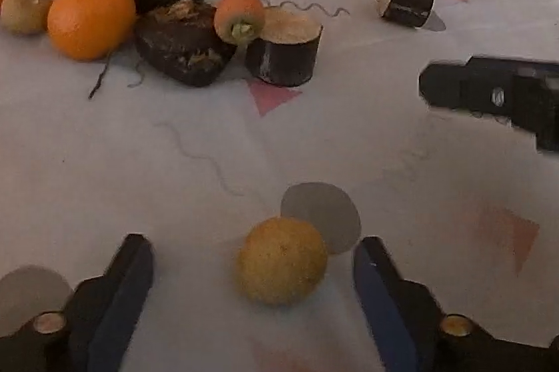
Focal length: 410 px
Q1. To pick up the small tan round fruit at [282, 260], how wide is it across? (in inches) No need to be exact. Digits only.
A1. 1

